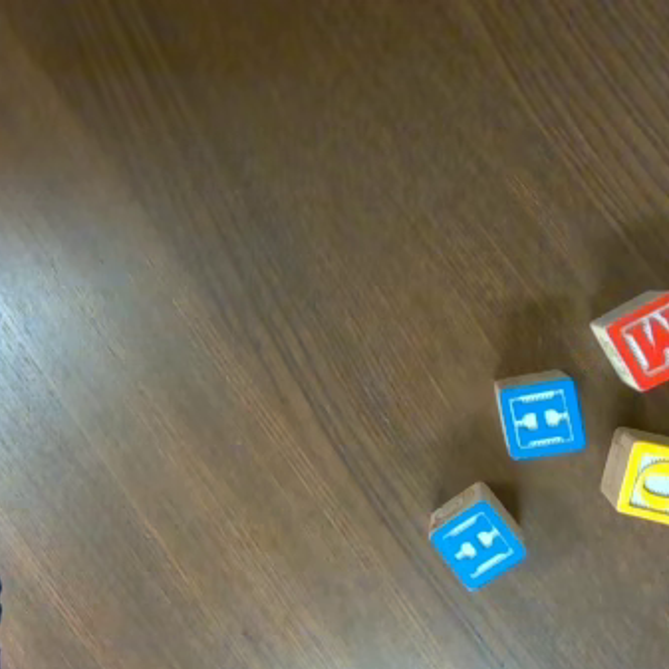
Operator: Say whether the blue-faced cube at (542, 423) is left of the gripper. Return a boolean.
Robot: False
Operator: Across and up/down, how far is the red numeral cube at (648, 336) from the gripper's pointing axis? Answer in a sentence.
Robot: The in-plane displacement from the gripper axis to the red numeral cube at (648, 336) amounts to 13.0 centimeters right and 3.1 centimeters down.
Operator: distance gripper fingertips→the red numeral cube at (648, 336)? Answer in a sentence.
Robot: The fingertips are 20.8 centimeters from the red numeral cube at (648, 336).
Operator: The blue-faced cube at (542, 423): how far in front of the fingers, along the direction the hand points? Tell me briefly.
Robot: Estimated 15.4 centimeters.
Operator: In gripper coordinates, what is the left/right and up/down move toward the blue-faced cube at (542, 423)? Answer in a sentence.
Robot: In gripper coordinates, pointing the fingers straight at the blue-faced cube at (542, 423) calls for a shift of 9.2 centimeters right and 6.7 centimeters down.
